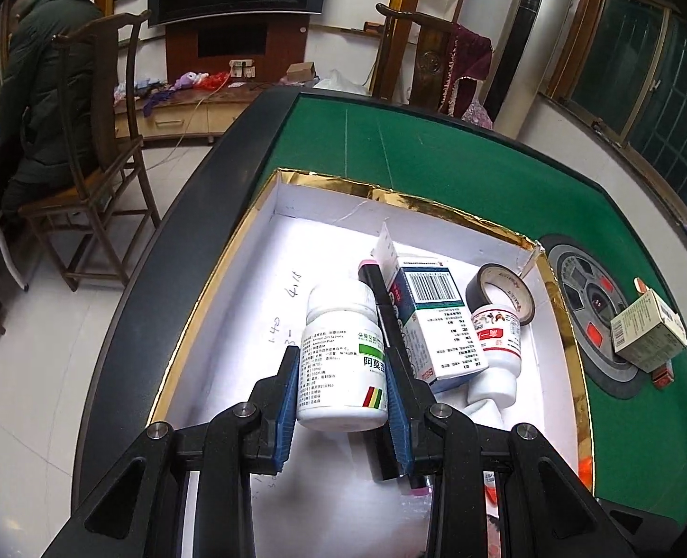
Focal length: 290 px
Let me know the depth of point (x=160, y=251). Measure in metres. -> 0.175 m.
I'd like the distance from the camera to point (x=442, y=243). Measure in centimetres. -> 21.5 cm.
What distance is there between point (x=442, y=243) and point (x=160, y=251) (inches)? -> 8.1 in.
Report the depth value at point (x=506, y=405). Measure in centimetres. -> 13.4 cm.
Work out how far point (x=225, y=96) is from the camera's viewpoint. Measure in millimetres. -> 1435 mm.
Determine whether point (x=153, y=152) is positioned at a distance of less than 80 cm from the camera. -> Nope.
